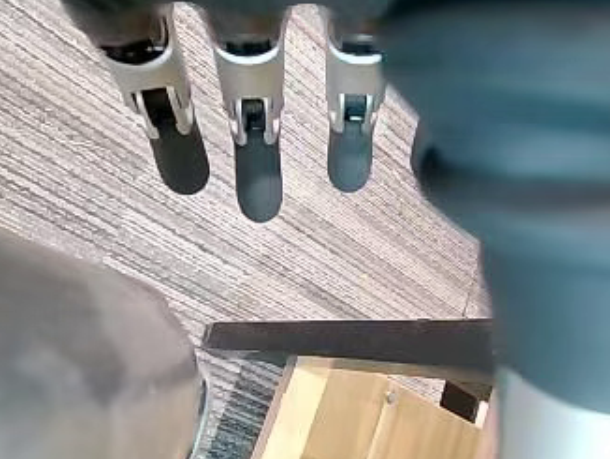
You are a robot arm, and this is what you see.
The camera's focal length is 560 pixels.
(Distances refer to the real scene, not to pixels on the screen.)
measured distance point 130,420 to point 551,44 ... 0.114 metres
range point 174,81 to point 345,399 ... 0.278 metres
point 130,420 distance to camera ... 0.122 metres
point 502,388–point 193,137 distance ... 0.126 metres
farthest of point 345,399 and point 193,137 ... Point 345,399
proximity winner point 174,81 vs point 551,44 ... Point 551,44
point 296,388 distance to camera ... 0.354 metres
